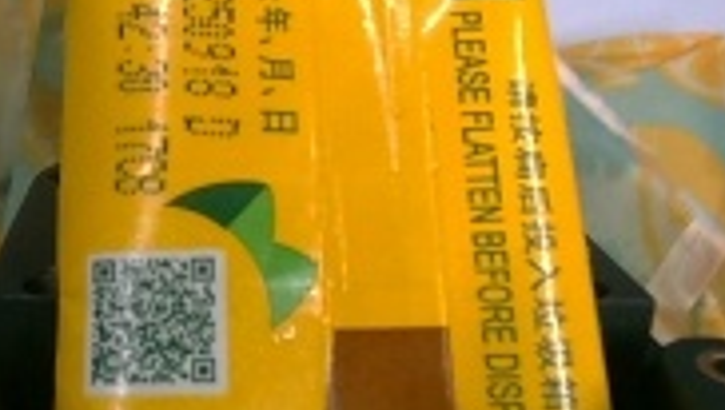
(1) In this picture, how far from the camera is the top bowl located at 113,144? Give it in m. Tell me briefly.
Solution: I can't find the top bowl in this picture.
